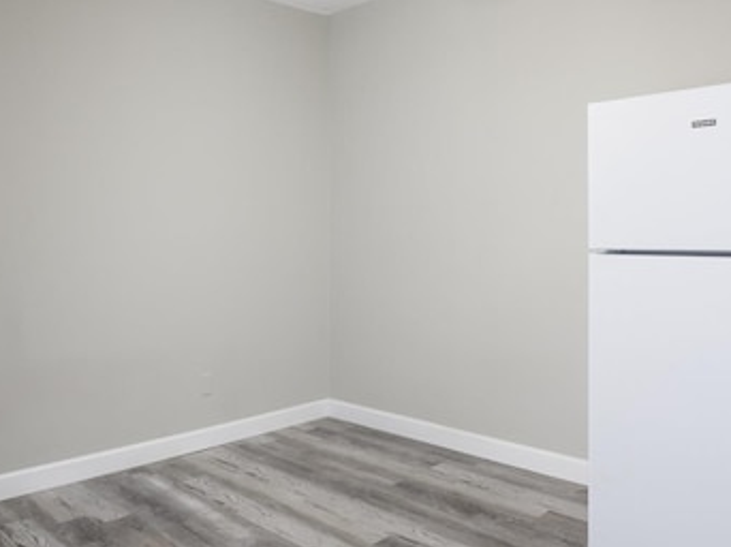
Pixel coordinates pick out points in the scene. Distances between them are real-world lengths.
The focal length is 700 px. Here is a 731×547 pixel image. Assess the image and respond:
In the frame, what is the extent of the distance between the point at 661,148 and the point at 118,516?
93.1 inches

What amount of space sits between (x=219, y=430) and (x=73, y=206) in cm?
136

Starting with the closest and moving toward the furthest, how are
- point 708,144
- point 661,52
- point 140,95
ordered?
point 708,144
point 661,52
point 140,95

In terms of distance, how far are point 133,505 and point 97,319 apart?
0.86 metres

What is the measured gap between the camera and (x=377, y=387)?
13.1 feet

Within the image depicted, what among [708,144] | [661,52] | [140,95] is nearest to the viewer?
[708,144]

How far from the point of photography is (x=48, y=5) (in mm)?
3027

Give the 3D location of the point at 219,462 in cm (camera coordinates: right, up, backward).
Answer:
(-70, -90, -342)

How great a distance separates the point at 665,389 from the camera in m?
2.02

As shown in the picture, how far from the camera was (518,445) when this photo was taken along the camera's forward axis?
10.9ft

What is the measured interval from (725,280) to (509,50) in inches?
69.4

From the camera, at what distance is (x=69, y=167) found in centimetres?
312

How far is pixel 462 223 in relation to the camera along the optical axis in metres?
3.51

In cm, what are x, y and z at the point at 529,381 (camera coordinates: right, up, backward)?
(75, -49, -326)

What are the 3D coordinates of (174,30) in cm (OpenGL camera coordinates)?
(-96, 122, -346)

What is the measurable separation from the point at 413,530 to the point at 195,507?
889 mm

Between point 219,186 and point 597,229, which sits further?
point 219,186

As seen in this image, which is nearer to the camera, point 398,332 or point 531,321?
point 531,321

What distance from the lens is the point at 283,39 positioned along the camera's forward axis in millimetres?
3957

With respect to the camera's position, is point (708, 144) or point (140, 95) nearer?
point (708, 144)

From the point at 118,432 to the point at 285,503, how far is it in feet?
3.13

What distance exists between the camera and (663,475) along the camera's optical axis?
2.04 metres

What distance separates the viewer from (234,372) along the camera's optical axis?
149 inches
